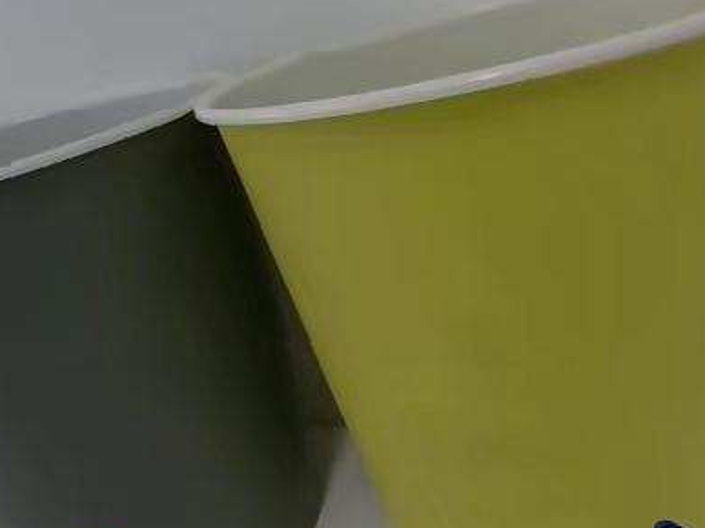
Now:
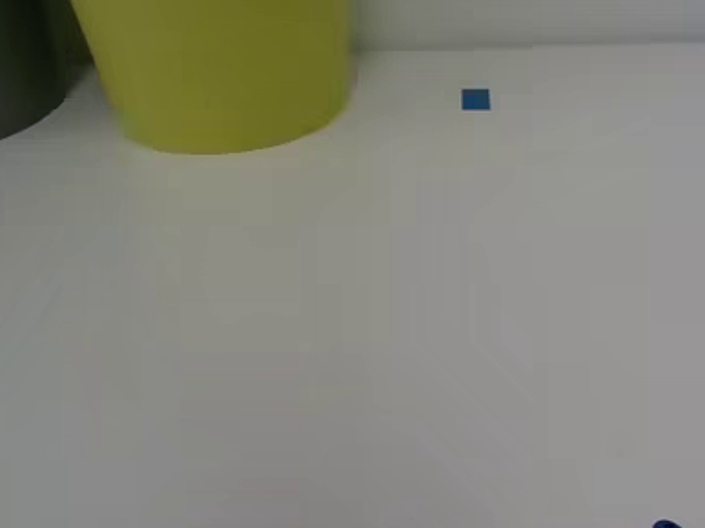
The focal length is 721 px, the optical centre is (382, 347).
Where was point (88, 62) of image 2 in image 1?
[336, 423]
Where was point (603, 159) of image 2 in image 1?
out of view
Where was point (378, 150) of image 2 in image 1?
out of view
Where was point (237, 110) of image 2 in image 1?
out of view
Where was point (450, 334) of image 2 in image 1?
out of view
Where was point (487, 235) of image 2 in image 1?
out of view
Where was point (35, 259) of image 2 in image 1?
out of view
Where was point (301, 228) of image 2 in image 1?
out of view
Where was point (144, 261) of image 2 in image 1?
out of view
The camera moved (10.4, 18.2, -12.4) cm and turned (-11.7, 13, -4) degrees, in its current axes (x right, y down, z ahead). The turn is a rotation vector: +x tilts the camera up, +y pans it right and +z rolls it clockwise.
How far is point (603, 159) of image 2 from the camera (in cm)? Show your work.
Match in image 1: out of view, so can't triangulate
Depth ≈ 41.4 cm
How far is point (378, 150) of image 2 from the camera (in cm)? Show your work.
Match in image 1: out of view, so can't triangulate
Depth ≈ 43.5 cm
